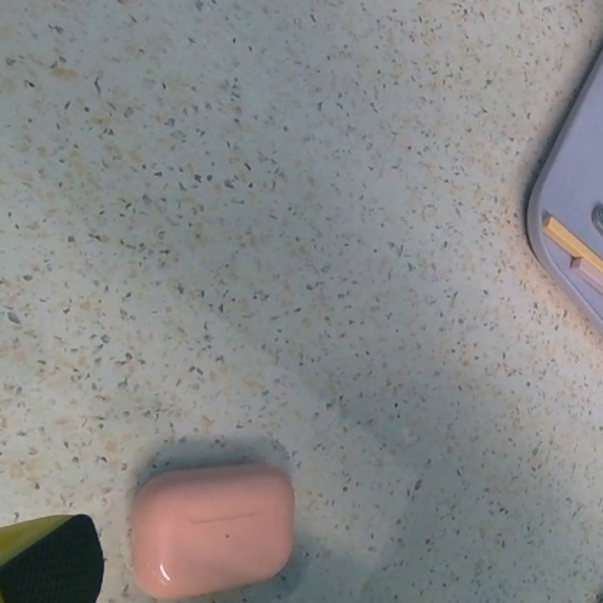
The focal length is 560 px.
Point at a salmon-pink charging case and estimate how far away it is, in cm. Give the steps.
Pixel: (212, 527)
Endpoints: (131, 538), (294, 524)
Size in pixels = √((294 - 131)² + (538 - 524)²) = 164 px
Physical size ≈ 5.8 cm
Distance = focal length · physical size / size in pixels = 560 · 5.8 / 164 = 19.8 cm
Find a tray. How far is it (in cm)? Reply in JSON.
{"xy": [599, 153], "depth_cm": 34.5}
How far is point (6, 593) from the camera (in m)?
0.07
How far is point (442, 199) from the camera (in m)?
0.28
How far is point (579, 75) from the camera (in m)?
0.34
